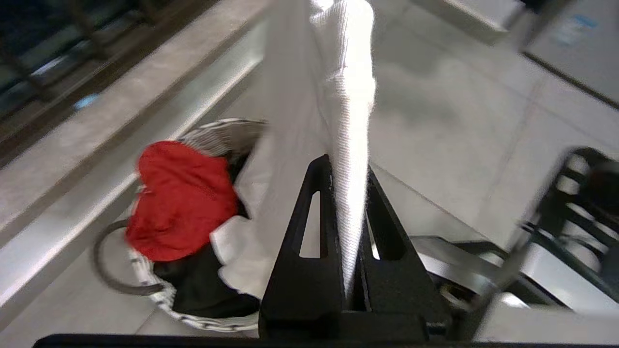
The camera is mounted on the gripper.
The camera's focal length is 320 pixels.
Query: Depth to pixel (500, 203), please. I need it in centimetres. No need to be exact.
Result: 99 centimetres
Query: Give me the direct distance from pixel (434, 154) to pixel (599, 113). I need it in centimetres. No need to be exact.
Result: 73 centimetres
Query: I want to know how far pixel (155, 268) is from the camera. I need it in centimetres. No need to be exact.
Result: 52 centimetres
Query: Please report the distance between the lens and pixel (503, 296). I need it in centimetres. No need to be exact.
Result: 42 centimetres
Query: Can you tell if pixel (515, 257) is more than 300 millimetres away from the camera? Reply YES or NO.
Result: YES
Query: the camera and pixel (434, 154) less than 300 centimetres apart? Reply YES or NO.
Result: YES
